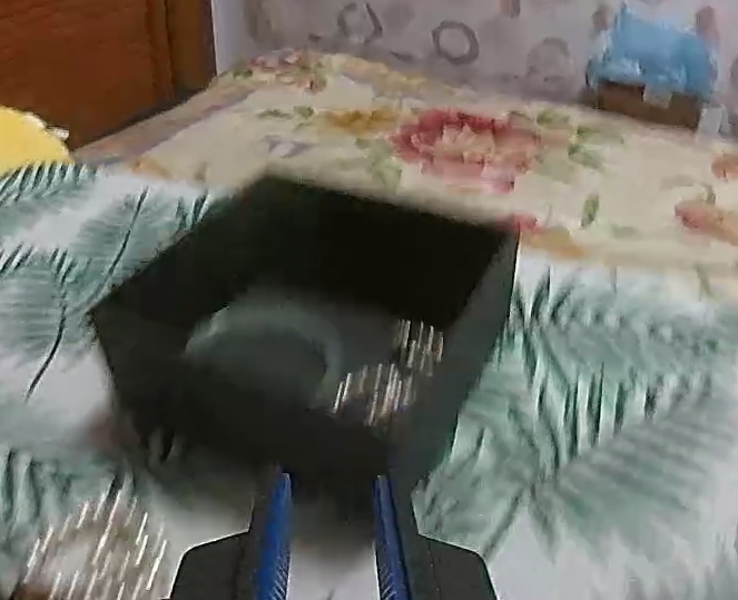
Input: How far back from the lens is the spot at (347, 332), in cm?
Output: 31.3 cm, roughly.
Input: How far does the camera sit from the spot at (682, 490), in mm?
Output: Around 237 mm.
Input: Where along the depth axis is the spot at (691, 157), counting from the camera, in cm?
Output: Roughly 118.9 cm from the viewpoint.
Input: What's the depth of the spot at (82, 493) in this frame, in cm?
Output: 23.8 cm.
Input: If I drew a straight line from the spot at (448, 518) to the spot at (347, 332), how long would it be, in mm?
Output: Around 109 mm, point to point.
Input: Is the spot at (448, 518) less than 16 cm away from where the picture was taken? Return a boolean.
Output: False
